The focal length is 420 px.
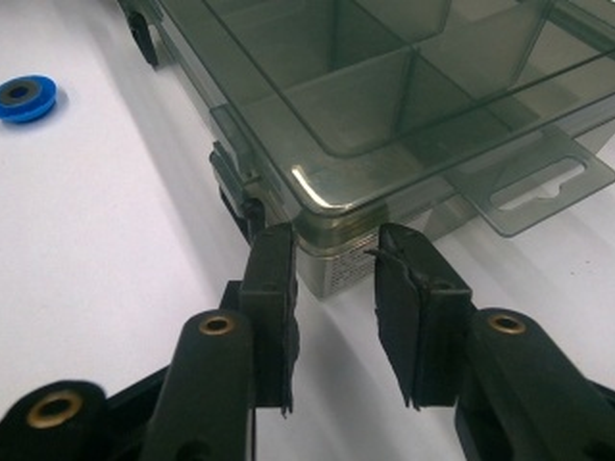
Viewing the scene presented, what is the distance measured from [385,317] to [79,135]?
153 millimetres

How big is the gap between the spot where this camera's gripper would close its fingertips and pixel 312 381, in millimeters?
38

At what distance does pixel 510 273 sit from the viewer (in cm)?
13.8

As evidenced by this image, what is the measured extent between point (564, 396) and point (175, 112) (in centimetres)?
17.3

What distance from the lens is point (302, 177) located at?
0.318 ft

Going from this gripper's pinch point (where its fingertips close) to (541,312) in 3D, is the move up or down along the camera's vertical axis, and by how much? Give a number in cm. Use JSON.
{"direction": "down", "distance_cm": 1.9}

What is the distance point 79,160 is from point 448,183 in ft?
0.467

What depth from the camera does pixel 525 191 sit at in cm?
11.3

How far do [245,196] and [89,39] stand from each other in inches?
6.49

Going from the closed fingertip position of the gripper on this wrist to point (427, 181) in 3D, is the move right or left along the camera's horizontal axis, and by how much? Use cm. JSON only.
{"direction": "right", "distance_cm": 2.2}

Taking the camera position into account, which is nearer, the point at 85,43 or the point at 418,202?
the point at 418,202

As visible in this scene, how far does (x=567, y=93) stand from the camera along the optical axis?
116 mm

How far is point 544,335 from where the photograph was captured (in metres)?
0.065

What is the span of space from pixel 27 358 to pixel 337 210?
103 mm

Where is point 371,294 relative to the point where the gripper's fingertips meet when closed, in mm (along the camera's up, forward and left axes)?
(-14, 21, -14)

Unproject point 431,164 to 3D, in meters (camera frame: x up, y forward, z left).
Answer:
(0.016, 0.101, -0.030)

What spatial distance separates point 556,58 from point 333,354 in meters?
0.123

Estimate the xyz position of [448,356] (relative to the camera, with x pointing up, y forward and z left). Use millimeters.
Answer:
(-22, 74, -25)

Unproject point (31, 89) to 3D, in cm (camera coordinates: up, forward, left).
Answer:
(6.2, 17.9, 12.1)

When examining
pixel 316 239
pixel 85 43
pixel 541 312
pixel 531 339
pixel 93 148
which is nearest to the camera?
pixel 531 339

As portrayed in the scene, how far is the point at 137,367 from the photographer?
121mm

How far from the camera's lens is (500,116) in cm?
11.0

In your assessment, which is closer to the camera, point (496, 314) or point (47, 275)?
point (496, 314)

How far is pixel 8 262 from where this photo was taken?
0.140m

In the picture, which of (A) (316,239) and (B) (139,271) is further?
(B) (139,271)

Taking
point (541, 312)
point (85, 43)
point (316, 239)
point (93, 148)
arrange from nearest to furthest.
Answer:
1. point (316, 239)
2. point (541, 312)
3. point (93, 148)
4. point (85, 43)

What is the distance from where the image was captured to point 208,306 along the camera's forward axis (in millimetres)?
132
